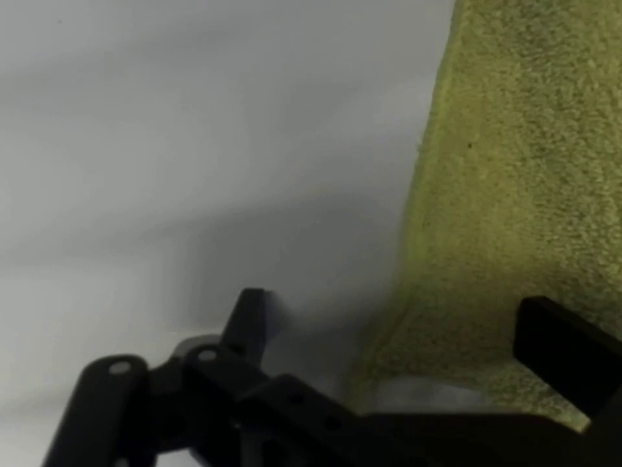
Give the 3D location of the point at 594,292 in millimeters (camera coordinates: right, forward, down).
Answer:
(88, 150, 18)

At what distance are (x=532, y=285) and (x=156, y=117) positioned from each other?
131 mm

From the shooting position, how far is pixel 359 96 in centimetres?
15.1

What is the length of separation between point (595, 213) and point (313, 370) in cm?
10.1

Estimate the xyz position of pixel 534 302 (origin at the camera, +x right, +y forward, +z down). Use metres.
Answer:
(0.068, 0.147, 0.021)

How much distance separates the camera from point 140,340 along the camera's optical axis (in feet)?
0.515

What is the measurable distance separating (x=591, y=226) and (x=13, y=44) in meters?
0.193

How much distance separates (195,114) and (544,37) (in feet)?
0.364

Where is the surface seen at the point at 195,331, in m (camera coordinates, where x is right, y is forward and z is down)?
(-0.038, 0.156, 0.032)

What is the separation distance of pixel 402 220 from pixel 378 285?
0.073 ft

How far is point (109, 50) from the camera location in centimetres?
15.3

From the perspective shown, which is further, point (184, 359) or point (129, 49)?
point (129, 49)

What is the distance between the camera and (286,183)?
15.3 centimetres

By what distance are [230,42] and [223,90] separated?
0.015m

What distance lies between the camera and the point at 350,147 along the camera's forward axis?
0.152 metres

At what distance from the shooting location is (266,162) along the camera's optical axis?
0.153 meters

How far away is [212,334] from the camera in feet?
0.512

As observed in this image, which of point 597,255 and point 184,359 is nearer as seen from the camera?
point 184,359

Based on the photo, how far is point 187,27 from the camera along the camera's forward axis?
15.2 centimetres

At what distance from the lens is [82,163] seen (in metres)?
0.155
